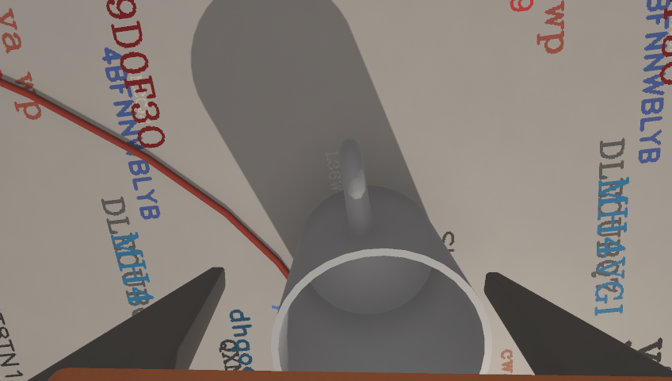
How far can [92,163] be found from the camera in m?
0.257

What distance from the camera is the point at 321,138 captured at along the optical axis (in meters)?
0.250

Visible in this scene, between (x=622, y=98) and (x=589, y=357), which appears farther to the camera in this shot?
(x=622, y=98)

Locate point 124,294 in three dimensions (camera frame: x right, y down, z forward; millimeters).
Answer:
(-142, 70, 279)

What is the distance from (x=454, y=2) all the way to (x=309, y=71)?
3.51 inches

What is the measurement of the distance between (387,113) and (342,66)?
0.123ft

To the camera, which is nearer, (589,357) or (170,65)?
(589,357)

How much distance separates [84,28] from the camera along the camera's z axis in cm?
23.8

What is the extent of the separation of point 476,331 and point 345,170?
0.089 meters

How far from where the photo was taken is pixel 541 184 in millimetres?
255

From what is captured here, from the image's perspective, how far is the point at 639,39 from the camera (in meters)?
0.233

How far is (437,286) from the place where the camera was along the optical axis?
0.808 ft

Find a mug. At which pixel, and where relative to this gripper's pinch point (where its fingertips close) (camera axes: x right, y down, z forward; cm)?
(376, 291), offset (2.0, 3.5, 12.5)

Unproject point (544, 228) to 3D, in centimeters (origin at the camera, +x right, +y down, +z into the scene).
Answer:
(13.1, 2.4, 26.1)

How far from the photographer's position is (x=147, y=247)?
10.63 inches

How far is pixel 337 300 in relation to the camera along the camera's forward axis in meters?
0.272

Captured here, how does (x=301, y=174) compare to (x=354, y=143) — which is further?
(x=301, y=174)
